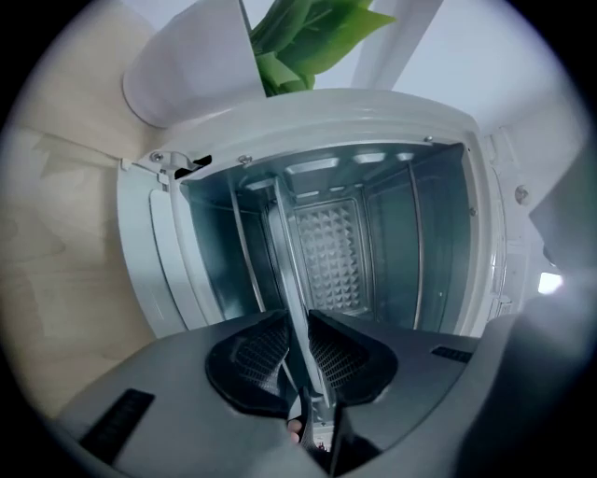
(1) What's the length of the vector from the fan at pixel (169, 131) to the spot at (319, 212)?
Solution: not in the image
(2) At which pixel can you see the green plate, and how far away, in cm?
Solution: green plate not found
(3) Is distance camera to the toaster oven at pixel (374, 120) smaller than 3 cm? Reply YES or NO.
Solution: NO
